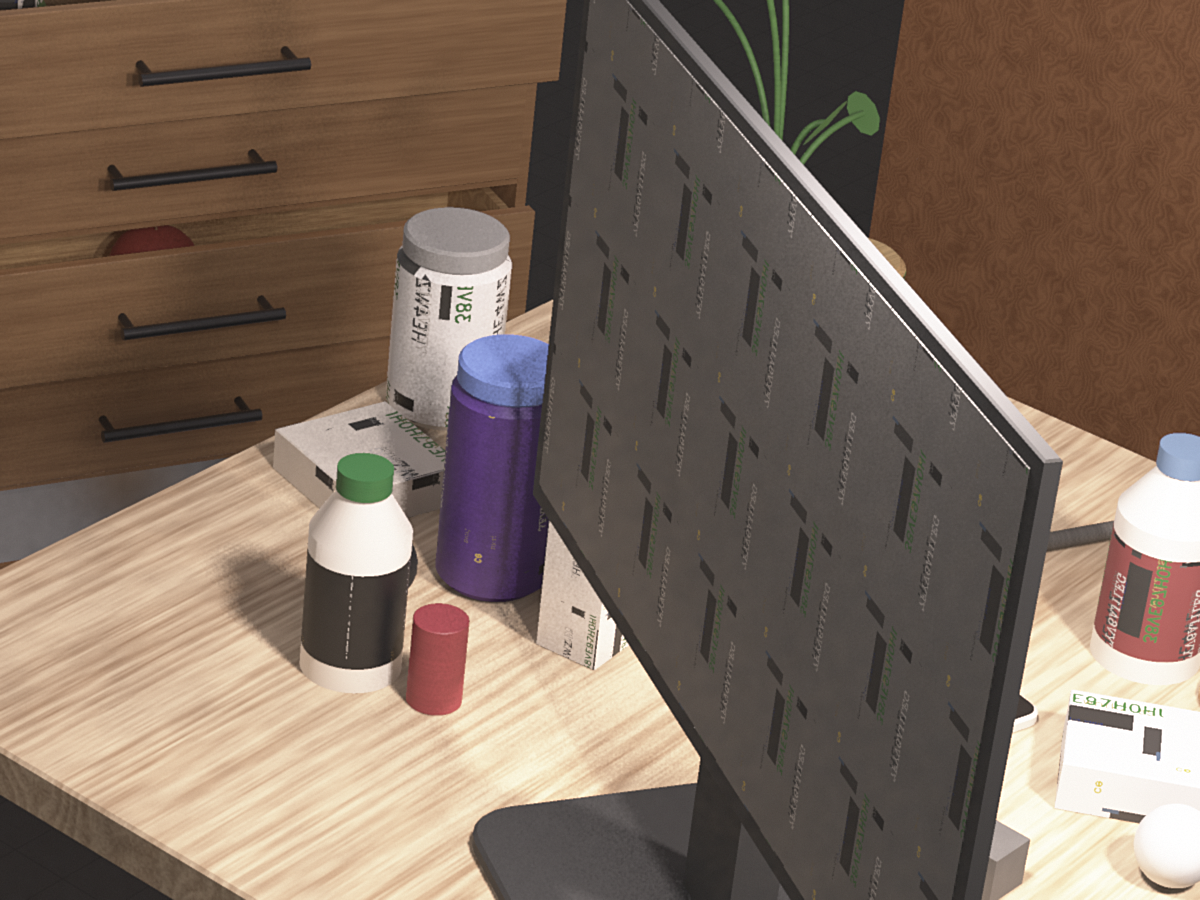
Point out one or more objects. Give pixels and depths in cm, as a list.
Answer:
- box (362, 432): 214.1 cm
- jar (443, 305): 215.8 cm

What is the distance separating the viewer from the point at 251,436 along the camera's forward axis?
3331mm

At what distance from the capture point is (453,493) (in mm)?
2018

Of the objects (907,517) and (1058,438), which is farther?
(1058,438)

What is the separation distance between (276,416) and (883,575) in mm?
1851

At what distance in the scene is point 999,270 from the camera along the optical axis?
8.666 ft

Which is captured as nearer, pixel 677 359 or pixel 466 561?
pixel 677 359

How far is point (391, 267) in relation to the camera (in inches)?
128.27

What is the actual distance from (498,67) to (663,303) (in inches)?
57.66

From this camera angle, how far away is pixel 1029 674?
6.673ft

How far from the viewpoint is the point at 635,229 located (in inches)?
69.69

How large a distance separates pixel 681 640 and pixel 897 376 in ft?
0.983

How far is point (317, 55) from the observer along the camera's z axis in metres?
3.093

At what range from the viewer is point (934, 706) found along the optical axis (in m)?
1.494

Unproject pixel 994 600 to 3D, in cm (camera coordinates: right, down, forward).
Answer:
(15.5, 5.9, 143.3)

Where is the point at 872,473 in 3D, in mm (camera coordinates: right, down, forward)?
(114, 10, 1532)

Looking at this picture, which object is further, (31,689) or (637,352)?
(31,689)

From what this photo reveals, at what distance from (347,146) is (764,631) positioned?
162.9cm
